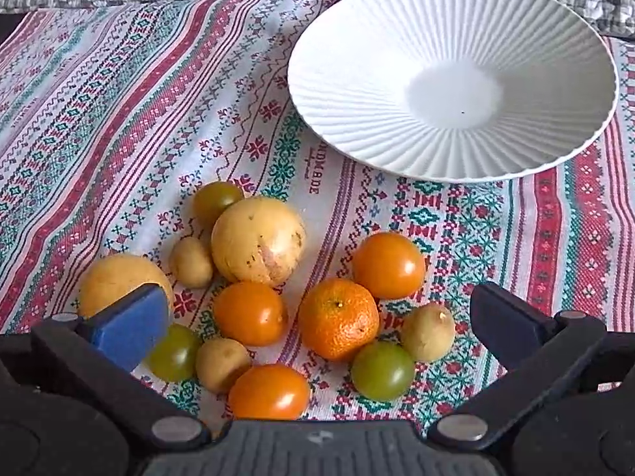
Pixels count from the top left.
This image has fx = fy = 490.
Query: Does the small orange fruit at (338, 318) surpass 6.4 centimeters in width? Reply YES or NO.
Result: NO
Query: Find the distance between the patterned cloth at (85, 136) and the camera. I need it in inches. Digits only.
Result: 14.3
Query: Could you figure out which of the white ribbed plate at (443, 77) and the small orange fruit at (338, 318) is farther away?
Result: white ribbed plate
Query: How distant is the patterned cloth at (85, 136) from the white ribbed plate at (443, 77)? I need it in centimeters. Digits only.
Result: 28.4
